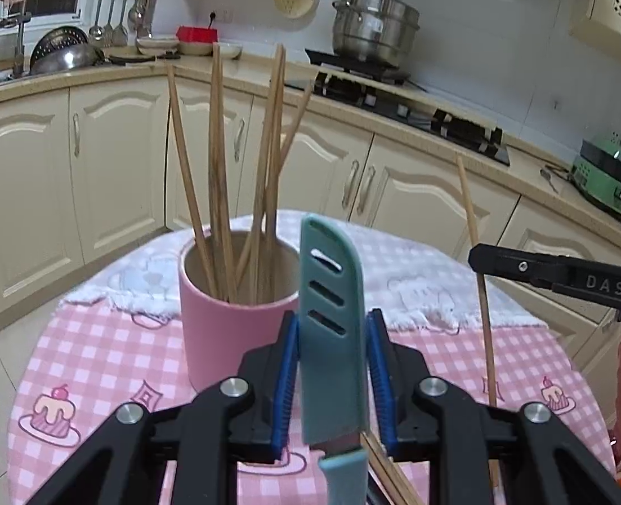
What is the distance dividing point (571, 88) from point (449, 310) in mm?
1197

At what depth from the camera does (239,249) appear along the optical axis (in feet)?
0.758

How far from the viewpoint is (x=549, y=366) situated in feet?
1.048

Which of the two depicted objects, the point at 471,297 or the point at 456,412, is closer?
the point at 456,412

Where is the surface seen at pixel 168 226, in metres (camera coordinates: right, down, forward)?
(-0.641, -0.111, 1.466)

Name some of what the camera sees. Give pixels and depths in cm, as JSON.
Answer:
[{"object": "steel pot", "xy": [375, 26], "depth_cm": 89.0}, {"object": "pink checked cloth", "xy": [102, 364], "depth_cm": 22.9}, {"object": "pink cup", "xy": [229, 336], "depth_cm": 18.4}, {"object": "light blue sheathed knife", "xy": [330, 308], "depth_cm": 11.4}]

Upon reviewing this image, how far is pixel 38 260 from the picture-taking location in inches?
36.26

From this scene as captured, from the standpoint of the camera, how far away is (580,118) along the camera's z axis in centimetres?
94.8

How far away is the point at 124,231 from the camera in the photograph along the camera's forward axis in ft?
4.146

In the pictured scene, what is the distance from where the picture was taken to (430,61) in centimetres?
116.5

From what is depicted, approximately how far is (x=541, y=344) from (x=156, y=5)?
6.547ft

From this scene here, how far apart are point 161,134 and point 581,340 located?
160.8 centimetres

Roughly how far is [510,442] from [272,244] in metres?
0.191

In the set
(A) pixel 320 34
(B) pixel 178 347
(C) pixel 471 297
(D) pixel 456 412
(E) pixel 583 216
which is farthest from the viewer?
(A) pixel 320 34

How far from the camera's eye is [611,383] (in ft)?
2.481

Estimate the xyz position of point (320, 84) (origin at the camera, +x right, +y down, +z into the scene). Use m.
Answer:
(0.027, -0.569, 1.086)

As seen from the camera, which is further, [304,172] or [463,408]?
[304,172]

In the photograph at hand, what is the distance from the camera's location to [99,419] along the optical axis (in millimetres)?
192
